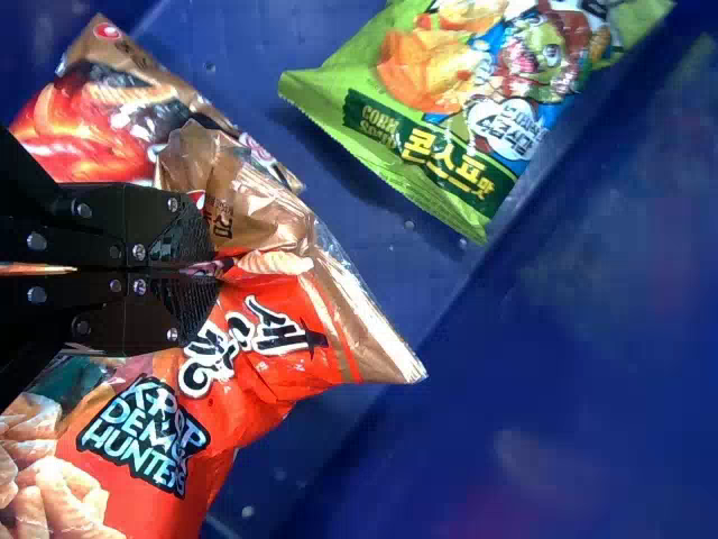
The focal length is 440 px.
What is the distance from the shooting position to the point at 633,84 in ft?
1.01

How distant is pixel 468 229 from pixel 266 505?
230mm

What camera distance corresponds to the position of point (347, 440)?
29.8 cm

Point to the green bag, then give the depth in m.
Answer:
(477, 106), 0.274 m

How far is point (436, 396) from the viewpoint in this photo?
25.4cm

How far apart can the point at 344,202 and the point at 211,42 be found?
0.15 metres

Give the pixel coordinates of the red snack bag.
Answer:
(274, 375)

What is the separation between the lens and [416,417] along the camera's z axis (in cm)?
25.6

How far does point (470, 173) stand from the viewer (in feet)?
0.91

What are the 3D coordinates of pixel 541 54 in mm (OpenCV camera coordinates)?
(113, -136, 280)

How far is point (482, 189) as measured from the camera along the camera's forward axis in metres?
0.28

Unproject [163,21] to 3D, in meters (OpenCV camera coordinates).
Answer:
(-0.148, -0.181, 0.323)

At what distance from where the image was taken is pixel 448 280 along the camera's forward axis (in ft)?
1.04

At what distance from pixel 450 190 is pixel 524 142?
0.06 metres

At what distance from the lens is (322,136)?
1.051ft

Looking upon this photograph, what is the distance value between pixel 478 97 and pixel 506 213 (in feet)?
0.29
